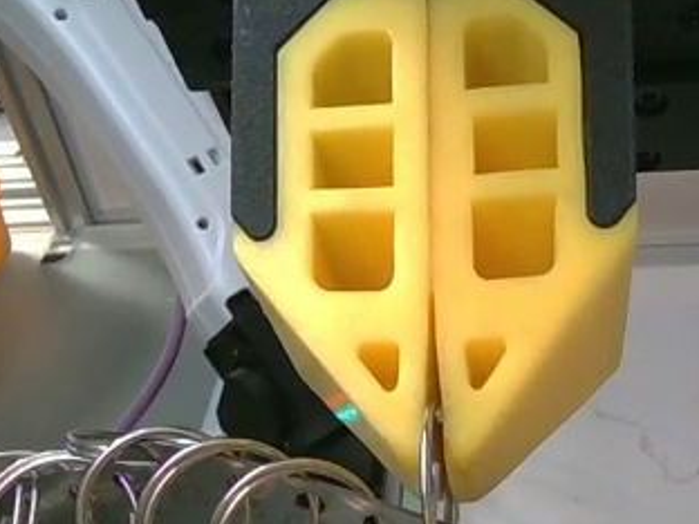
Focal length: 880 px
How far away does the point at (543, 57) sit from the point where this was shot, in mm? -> 114
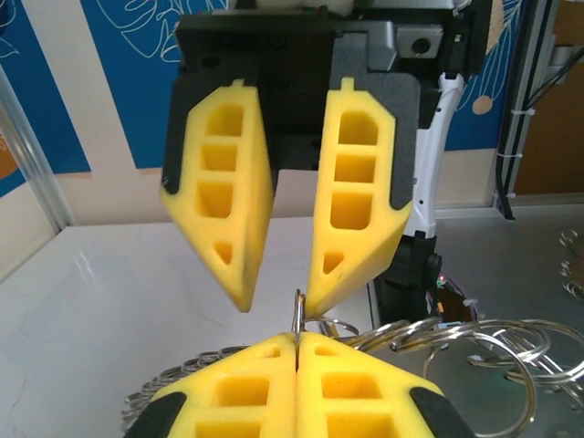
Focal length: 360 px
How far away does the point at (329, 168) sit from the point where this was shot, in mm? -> 99
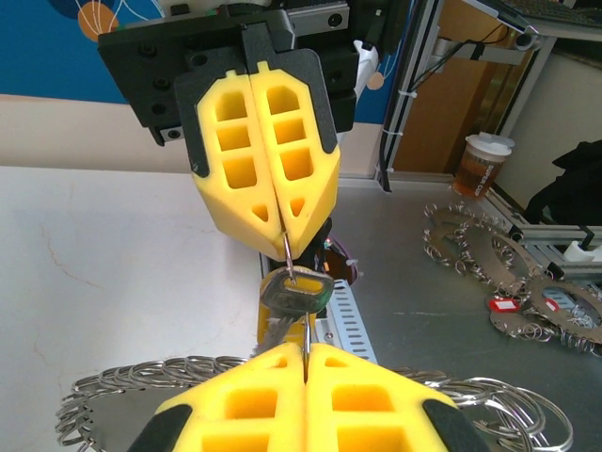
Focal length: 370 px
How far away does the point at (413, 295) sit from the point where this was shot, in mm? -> 566
